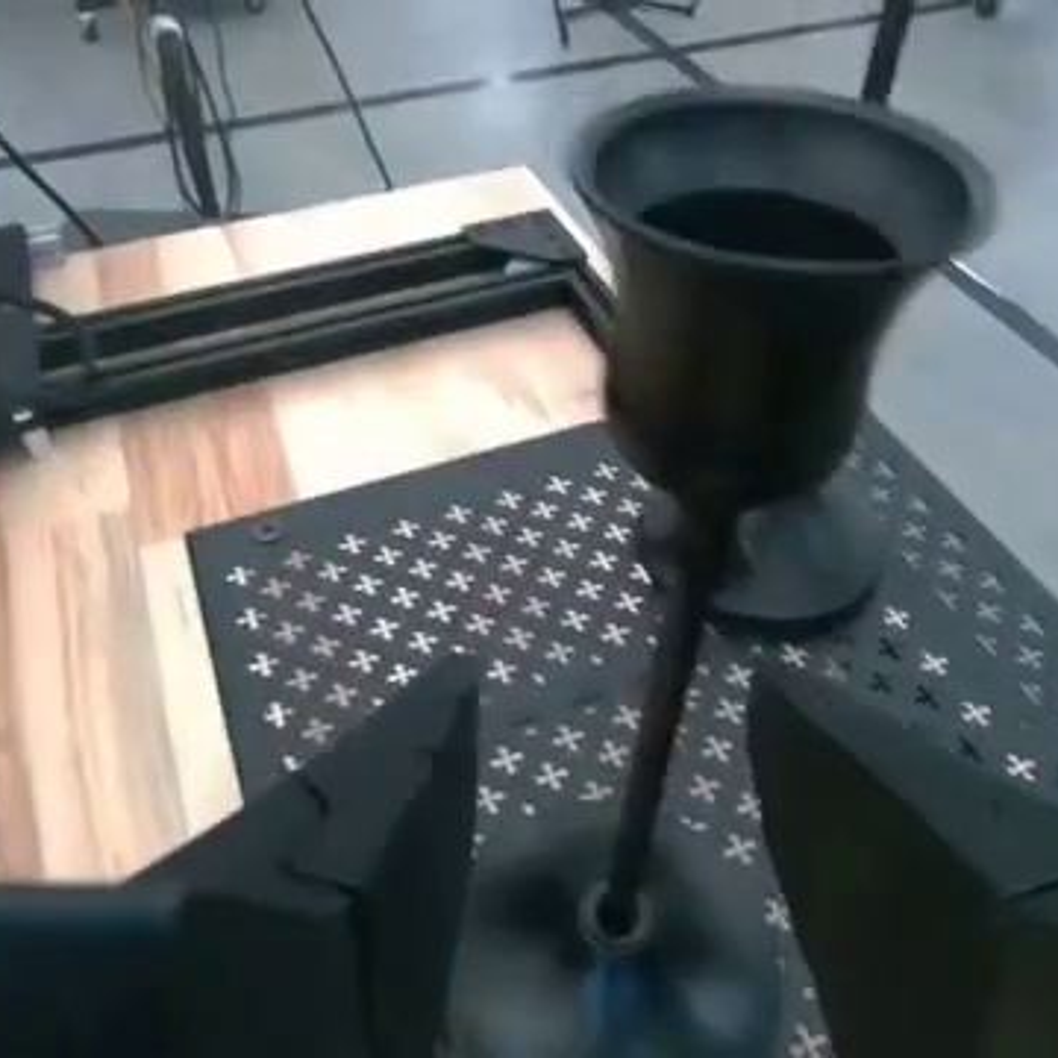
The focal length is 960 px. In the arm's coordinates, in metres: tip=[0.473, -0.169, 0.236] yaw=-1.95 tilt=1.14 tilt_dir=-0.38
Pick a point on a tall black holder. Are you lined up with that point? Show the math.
Tall black holder: pixel (580, 980)
Going straight down, the gripper lands at: (584, 1028)
Gap right in the picture ≈ -0.001 m
Gap up in the picture ≈ 0.009 m
Picture right, in the arm's axes = (cos(yaw), sin(yaw)) = (cos(-1.95), sin(-1.95)) = (-0.370, -0.929)
Picture up, in the arm's axes = (-sin(yaw), cos(yaw)) = (0.929, -0.370)
Move = gap right * picture right + gap up * picture up = -0.001 * (-0.370, -0.929) + 0.009 * (0.929, -0.370) = (0.009, -0.002) m
Goal = tip + move = (0.473, -0.169) + (0.009, -0.002) = (0.482, -0.171) m
Distance to move = sqrt(0.009^2 + (-0.002)^2) = 0.009 m
Lined up (within 0.02 m)? 0.009 < 0.02, so yes
